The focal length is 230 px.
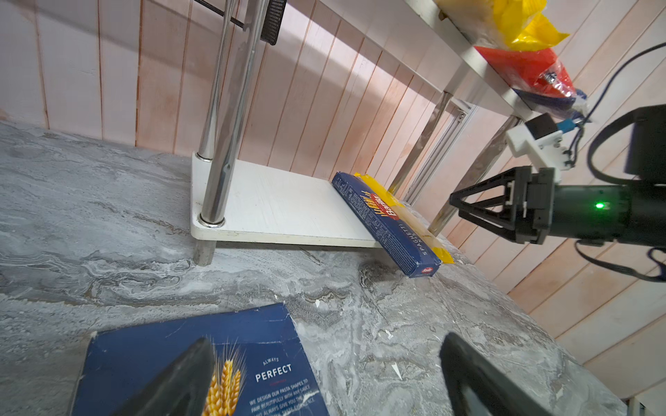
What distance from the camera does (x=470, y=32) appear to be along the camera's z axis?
0.23 meters

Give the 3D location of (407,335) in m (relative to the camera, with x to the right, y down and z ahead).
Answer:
(0.122, 0.174, 0.353)

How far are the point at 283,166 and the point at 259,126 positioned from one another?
0.12 meters

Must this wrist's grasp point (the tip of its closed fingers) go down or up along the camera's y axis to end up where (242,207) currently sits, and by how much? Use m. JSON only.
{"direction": "up", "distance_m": 0.058}

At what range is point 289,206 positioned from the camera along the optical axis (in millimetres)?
368

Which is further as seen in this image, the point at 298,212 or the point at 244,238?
the point at 298,212

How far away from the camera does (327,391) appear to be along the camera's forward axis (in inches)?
9.52

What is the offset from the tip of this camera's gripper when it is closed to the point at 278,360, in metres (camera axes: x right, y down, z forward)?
(-0.038, 0.055, 0.084)

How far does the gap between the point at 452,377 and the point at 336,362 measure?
21.5cm

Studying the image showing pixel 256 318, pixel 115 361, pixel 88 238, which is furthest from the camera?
pixel 88 238

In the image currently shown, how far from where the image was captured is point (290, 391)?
0.17m

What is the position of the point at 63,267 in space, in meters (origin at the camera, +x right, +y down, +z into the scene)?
(-0.259, 0.050, 0.228)

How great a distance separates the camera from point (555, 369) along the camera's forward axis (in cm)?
45.2

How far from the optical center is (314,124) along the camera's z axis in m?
0.60

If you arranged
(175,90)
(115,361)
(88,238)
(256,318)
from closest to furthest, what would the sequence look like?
(115,361) < (256,318) < (88,238) < (175,90)

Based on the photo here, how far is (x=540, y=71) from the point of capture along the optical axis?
24.6cm

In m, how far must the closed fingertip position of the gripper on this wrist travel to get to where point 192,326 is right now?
0.13

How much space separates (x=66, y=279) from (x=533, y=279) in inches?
37.04

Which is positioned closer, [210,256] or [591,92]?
[210,256]

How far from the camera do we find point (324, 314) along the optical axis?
316mm

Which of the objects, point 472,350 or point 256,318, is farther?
point 256,318

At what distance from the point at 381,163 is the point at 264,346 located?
69.9 centimetres

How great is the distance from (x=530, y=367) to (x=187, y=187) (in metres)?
0.69

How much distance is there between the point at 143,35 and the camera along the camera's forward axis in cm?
38.4

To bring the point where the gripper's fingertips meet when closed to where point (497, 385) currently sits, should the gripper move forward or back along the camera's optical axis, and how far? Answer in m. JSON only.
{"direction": "back", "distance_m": 0.028}

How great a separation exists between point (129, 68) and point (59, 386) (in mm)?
442

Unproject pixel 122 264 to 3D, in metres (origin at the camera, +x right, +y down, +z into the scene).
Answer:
(-0.224, 0.053, 0.255)
